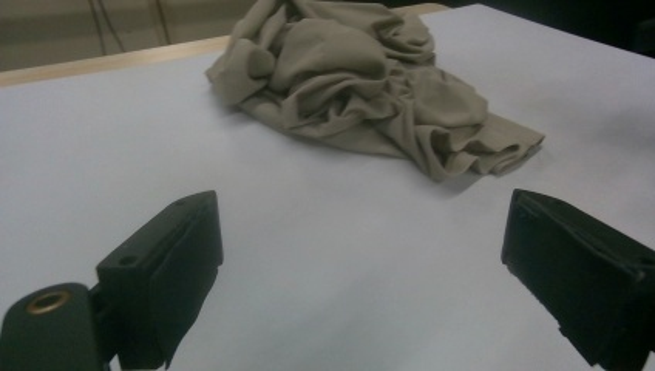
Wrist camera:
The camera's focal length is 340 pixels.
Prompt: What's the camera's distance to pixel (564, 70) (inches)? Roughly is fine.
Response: about 17 inches

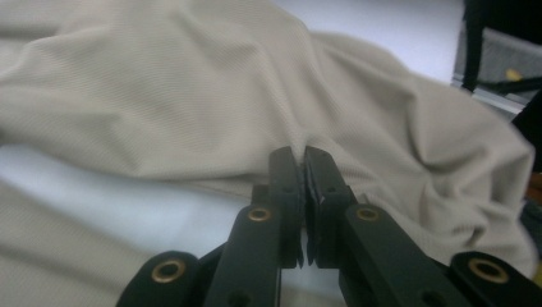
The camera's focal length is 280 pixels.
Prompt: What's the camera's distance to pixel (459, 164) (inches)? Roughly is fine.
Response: about 5 inches

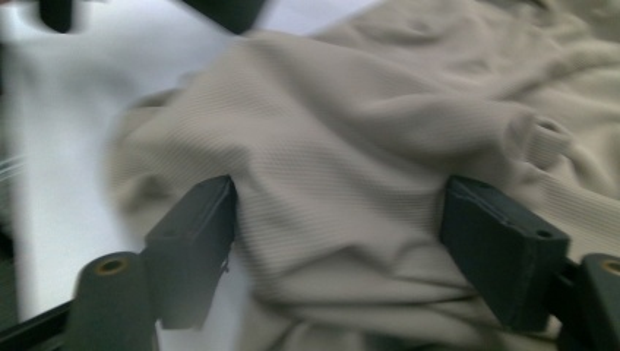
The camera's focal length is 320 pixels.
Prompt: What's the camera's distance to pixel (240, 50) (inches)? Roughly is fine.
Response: about 5 inches

